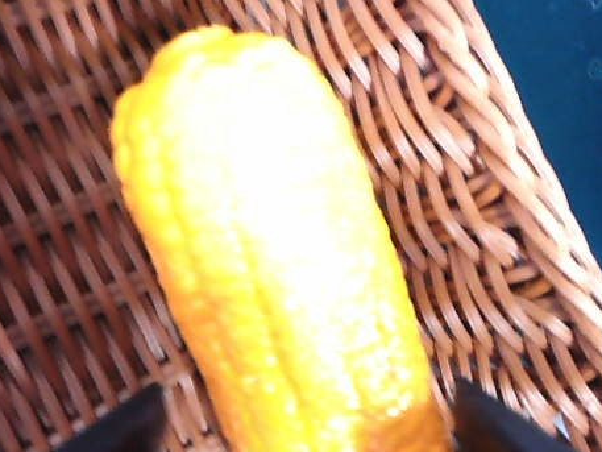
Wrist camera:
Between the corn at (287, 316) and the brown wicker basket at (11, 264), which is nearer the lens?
The corn.
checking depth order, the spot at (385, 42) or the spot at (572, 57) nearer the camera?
The spot at (385, 42).
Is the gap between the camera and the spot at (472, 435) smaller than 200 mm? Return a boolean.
True
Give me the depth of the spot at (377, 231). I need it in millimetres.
~114 mm.
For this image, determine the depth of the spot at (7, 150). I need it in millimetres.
~134 mm.
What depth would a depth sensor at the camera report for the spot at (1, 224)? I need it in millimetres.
~132 mm.
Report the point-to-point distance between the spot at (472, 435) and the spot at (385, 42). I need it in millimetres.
~78 mm.
